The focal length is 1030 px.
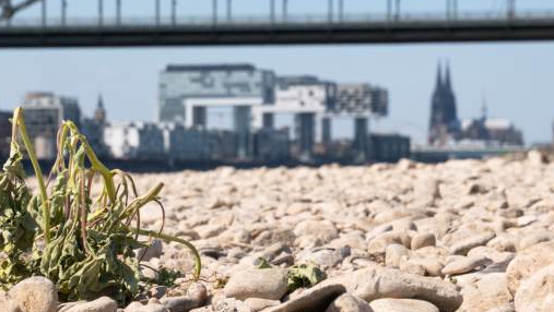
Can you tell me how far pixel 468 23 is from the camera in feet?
174

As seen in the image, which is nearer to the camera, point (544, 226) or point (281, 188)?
point (544, 226)

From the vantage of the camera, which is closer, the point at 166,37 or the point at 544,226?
the point at 544,226

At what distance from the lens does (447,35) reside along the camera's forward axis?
5397 centimetres

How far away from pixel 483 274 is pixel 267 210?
4.54 m

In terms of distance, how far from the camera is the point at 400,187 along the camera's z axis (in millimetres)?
12025

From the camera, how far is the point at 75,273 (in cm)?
484

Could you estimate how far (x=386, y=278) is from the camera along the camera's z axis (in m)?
4.42

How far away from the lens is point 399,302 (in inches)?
169

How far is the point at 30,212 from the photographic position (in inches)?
199

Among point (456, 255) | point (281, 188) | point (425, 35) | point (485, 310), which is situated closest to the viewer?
point (485, 310)

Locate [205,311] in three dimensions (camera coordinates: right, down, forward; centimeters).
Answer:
(-32, 70, 464)

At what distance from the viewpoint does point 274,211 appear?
9157 mm

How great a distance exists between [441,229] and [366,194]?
3885mm

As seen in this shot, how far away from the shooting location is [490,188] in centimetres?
1057

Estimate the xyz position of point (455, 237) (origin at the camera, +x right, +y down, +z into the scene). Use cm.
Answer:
(109, 50, 624)

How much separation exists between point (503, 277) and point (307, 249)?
196 cm

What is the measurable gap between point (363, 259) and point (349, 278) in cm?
122

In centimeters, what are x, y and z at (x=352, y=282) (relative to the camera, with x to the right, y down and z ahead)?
(34, 56, 456)

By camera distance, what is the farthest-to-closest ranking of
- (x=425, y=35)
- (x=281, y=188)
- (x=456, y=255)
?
1. (x=425, y=35)
2. (x=281, y=188)
3. (x=456, y=255)

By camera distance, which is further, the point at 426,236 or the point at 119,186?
the point at 426,236

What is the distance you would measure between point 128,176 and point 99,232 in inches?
11.8

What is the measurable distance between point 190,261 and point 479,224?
201 cm
